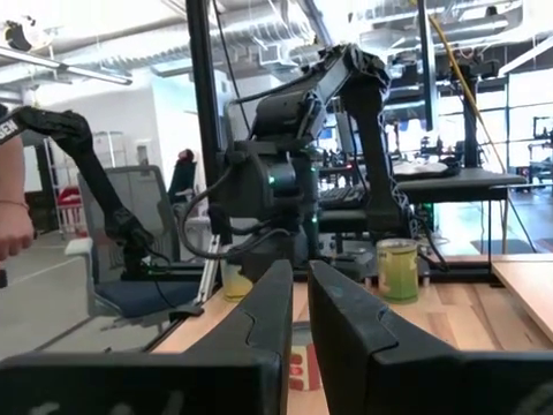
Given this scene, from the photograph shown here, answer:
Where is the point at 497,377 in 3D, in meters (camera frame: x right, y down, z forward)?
(0.021, 0.016, 0.036)

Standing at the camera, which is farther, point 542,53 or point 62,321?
point 542,53

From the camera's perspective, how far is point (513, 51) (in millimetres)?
4458

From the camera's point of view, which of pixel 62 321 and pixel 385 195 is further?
pixel 62 321

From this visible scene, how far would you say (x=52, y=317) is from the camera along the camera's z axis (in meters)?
2.753

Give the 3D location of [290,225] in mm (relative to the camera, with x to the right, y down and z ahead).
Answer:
(15, 19, 400)

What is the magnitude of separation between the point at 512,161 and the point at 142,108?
4.230 metres

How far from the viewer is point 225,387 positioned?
3.6 centimetres

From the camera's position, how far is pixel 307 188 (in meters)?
0.418

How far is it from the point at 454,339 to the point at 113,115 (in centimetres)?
418.2

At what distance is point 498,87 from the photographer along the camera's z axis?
4.438m

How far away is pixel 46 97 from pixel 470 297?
4607 millimetres

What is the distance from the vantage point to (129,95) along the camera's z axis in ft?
13.024

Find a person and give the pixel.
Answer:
[6, 185]

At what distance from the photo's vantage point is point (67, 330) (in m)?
2.508

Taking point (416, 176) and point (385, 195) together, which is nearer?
point (385, 195)

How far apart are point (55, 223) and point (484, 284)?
5.317 m

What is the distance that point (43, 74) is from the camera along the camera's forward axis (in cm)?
393.5
